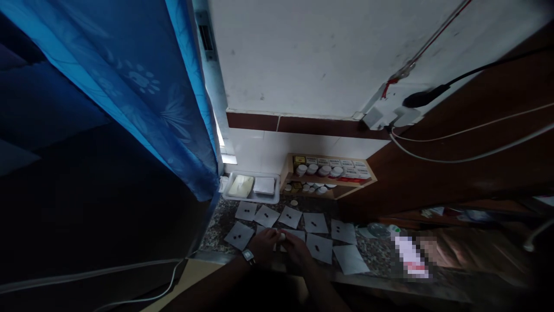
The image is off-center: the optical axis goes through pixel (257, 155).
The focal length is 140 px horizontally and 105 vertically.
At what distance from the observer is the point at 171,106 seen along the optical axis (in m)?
0.27

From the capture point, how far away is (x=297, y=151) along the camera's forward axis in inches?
21.52

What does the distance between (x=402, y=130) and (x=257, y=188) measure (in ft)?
2.02

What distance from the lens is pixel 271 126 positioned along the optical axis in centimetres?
43.9

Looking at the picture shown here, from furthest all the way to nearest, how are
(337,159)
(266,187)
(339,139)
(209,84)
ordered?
1. (266,187)
2. (337,159)
3. (339,139)
4. (209,84)

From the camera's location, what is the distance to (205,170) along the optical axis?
0.73 m

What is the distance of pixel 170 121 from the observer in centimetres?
31.0

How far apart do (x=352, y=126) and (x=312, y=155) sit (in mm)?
192

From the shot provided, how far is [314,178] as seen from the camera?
1.815 ft

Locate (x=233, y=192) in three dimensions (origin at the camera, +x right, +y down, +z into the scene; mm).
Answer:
(-117, 238, 657)

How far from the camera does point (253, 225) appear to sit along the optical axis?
0.61m

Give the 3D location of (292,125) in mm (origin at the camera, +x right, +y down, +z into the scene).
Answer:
(108, -120, 425)

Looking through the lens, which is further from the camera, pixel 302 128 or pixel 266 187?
pixel 266 187

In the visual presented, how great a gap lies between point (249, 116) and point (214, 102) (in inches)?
5.85

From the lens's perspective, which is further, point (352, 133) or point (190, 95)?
point (352, 133)

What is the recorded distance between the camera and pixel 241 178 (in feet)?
2.35

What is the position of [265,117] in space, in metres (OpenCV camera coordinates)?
(0.022, -0.150, 0.415)

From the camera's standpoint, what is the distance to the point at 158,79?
0.733 feet

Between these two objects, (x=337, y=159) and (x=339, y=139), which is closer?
(x=339, y=139)

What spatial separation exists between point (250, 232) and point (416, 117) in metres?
0.73

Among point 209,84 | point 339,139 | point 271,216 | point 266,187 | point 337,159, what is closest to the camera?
point 209,84

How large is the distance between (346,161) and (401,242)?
461 mm

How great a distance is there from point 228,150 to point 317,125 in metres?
0.46
